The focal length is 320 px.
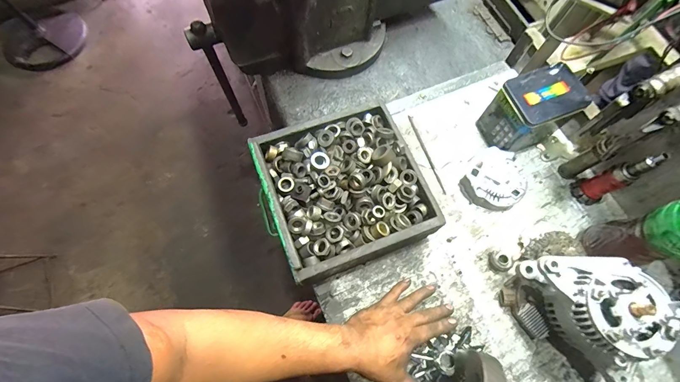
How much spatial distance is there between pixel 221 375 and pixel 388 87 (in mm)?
625

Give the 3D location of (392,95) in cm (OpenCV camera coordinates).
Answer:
(11.9, -21.7, 71.8)

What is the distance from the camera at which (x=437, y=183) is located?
2.005ft

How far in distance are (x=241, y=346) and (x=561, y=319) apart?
445 millimetres

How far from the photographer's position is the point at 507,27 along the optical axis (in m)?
0.76

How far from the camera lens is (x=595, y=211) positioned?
23.40 inches

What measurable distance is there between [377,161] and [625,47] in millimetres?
861

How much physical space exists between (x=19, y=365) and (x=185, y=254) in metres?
1.27

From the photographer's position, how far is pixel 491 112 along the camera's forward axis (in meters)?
0.60

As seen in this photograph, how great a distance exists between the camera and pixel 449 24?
0.80 m

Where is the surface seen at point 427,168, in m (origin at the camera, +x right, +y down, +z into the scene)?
(0.173, -0.044, 0.624)

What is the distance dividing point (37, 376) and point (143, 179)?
1557mm

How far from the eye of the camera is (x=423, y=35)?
2.563ft

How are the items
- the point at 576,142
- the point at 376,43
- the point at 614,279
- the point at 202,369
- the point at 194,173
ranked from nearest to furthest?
the point at 202,369
the point at 614,279
the point at 576,142
the point at 376,43
the point at 194,173

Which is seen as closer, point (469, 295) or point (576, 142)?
point (469, 295)

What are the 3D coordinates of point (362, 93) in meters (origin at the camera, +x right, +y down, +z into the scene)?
(0.051, -0.220, 0.714)

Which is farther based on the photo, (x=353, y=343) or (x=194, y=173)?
(x=194, y=173)

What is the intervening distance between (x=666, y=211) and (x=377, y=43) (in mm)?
586

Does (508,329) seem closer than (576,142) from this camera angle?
Yes

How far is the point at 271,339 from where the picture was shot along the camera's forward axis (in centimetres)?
40.1

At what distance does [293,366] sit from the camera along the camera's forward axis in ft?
1.34

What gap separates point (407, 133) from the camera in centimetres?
65.1

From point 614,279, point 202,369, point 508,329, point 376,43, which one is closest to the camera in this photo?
point 202,369
